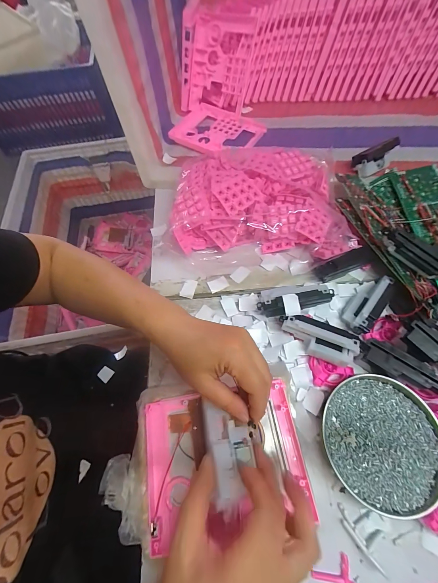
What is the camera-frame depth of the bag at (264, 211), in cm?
38.9
